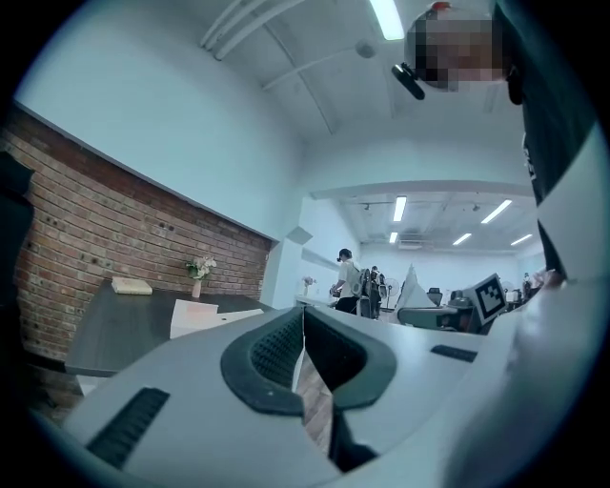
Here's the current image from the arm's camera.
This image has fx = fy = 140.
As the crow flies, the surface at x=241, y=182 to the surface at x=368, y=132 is 1.74 meters.
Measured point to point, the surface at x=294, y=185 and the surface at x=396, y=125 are 1.60 meters apart.
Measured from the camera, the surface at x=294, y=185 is 1.88 meters away.
